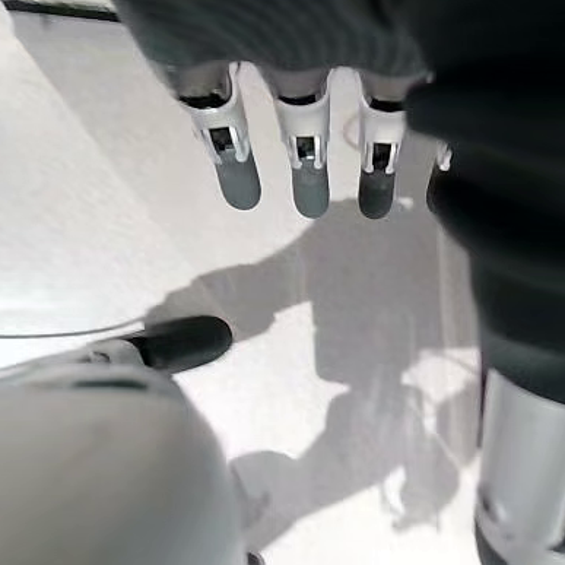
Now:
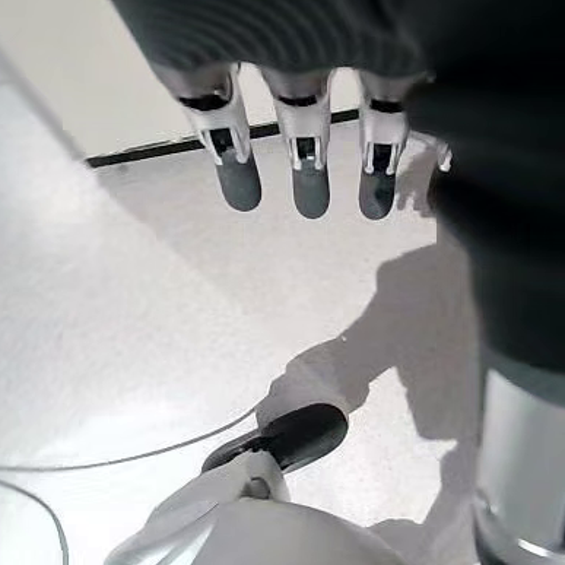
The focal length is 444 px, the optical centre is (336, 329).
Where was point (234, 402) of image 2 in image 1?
[120, 308]
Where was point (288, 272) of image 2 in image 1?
[209, 188]
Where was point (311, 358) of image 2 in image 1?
[214, 281]
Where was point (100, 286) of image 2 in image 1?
out of view
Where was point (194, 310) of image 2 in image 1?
[96, 201]
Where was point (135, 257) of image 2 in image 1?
[39, 126]
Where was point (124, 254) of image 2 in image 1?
[28, 119]
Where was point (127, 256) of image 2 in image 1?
[31, 122]
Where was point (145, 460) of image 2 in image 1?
[7, 344]
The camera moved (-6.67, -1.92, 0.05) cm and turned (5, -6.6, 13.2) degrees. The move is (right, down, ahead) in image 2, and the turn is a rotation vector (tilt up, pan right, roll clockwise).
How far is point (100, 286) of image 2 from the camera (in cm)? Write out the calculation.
Same point in image 1: out of view, so can't triangulate
Estimated depth ~ 62.7 cm
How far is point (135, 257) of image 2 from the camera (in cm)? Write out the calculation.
Same point in image 1: (39, 126)
Lens distortion: too large to triangulate
Estimated depth ~ 64.1 cm
